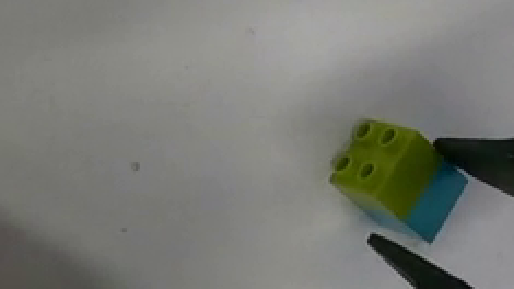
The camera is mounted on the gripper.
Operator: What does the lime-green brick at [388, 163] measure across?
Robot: 0.036 meters
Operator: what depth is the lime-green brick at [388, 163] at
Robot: 0.332 meters
